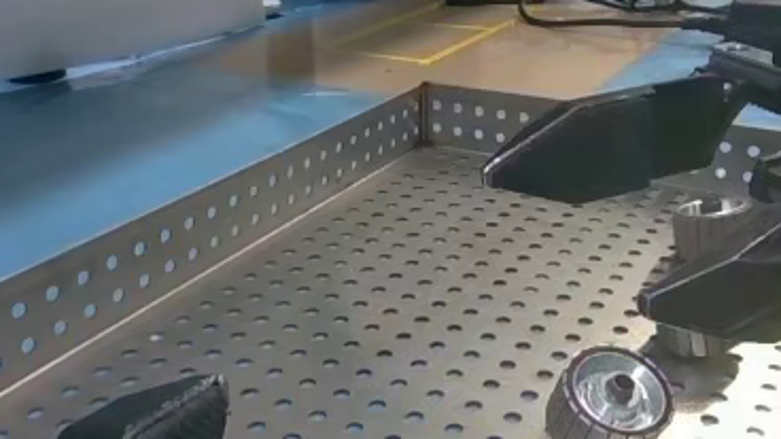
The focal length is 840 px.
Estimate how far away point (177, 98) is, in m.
0.633
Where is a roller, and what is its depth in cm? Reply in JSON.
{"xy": [610, 410], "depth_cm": 25.5}
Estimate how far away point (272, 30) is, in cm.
84.1
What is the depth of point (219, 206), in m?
0.384
